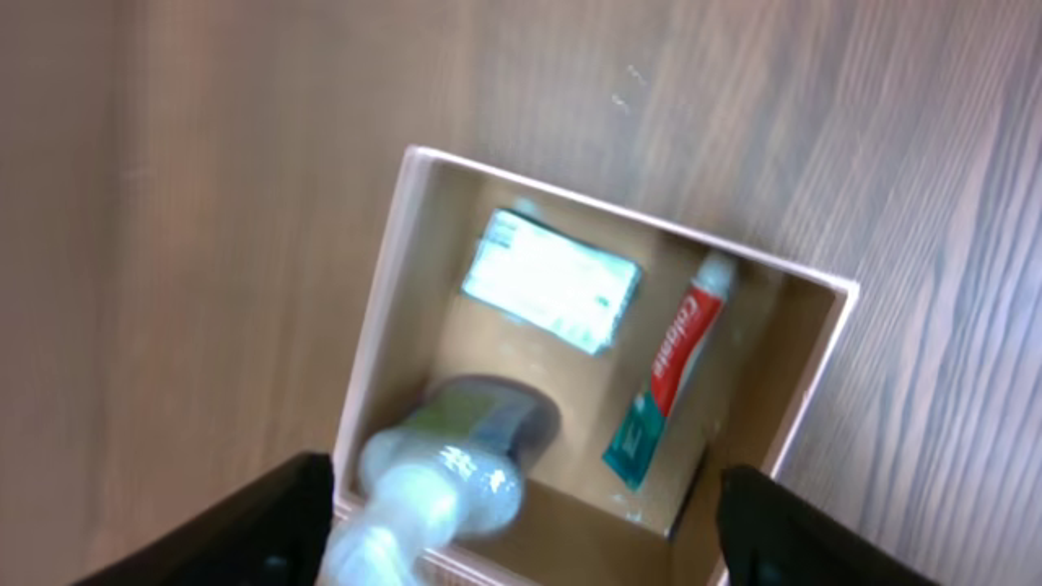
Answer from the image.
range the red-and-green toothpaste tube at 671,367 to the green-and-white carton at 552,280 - 0.088 metres
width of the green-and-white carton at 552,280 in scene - 0.053 metres
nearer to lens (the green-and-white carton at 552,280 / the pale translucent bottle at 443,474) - the pale translucent bottle
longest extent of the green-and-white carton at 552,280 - 0.090 metres
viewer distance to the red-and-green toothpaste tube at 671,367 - 0.310 metres
